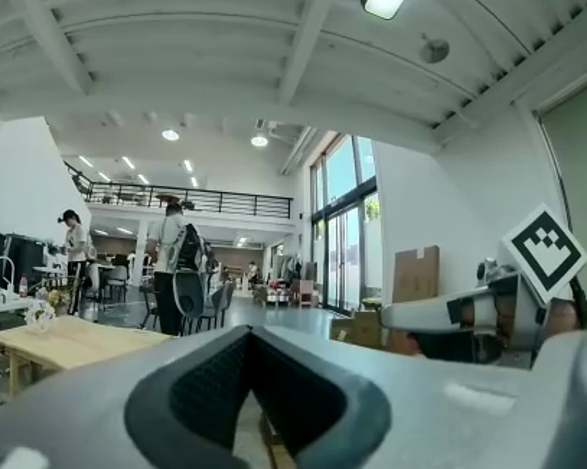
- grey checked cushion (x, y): not found
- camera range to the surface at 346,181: 5.08 meters
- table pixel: 64,341
